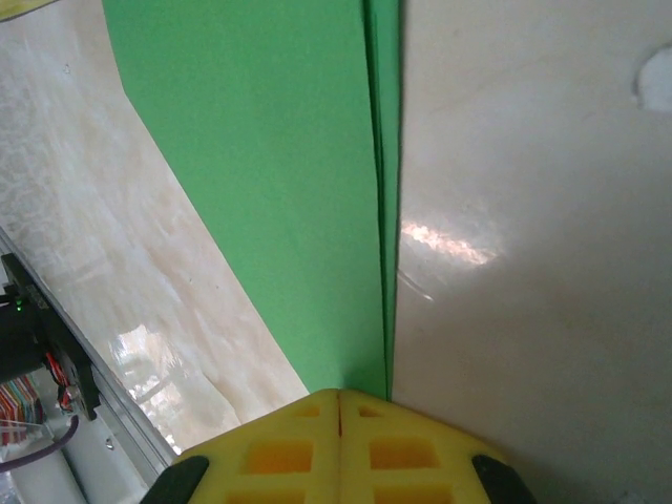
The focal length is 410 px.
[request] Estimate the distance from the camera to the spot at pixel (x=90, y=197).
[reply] ~0.177 metres
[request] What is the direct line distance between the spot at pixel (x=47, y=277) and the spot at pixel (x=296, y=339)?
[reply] ~0.298 metres
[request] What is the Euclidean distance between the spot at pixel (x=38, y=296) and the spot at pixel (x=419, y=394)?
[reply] ~0.389 metres
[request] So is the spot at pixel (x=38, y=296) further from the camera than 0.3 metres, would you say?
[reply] yes
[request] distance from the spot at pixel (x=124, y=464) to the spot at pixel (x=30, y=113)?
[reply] ~0.252 metres
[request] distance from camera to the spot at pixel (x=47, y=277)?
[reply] ~0.310 metres
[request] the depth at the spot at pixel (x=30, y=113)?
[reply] ~0.201 metres
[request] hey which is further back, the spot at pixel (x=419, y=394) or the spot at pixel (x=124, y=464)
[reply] the spot at pixel (x=124, y=464)
